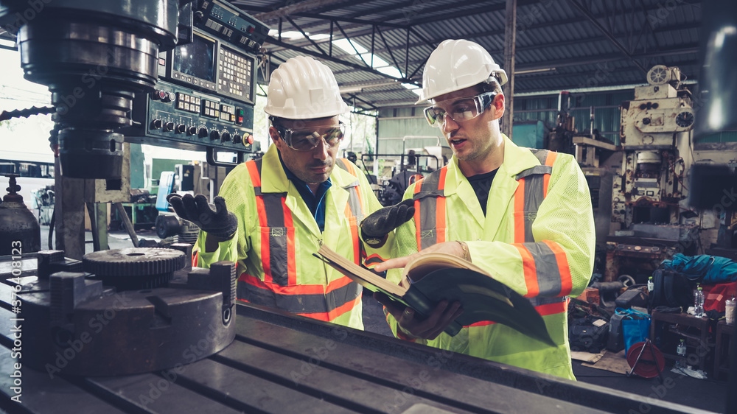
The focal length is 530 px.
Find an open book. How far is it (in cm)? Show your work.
Location: (452, 289)
Endpoints: (317, 253), (545, 324)
Size in pixels = √((545 − 317)² + (324 − 253)²) = 239 px
Actual size ≈ 43.6 cm
Distance from the camera = focal length × actual size / size in pixels = 530 × 43.6 / 239 = 96.7 cm
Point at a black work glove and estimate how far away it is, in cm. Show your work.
Location: (205, 214)
Endpoints: (166, 196), (236, 228)
Size in pixels = √((236 − 166)² + (228 − 196)²) = 77 px
Actual size ≈ 17.6 cm
Distance from the camera = focal length × actual size / size in pixels = 530 × 17.6 / 77 = 121.1 cm
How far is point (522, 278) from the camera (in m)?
1.132
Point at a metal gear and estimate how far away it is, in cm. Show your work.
Location: (134, 267)
Endpoints: (84, 267), (184, 265)
Size in pixels = √((184 − 84)² + (267 − 265)²) = 100 px
Actual size ≈ 18.6 cm
Distance from the camera = focal length × actual size / size in pixels = 530 × 18.6 / 100 = 98.6 cm
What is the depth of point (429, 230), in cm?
147.8
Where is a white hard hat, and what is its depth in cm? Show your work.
Location: (458, 68)
Endpoints: (422, 78), (493, 59)
Size in pixels = √((493 − 422)² + (78 − 59)²) = 73 px
Actual size ≈ 20.7 cm
Distance from the camera = focal length × actual size / size in pixels = 530 × 20.7 / 73 = 150.3 cm
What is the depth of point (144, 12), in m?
0.966
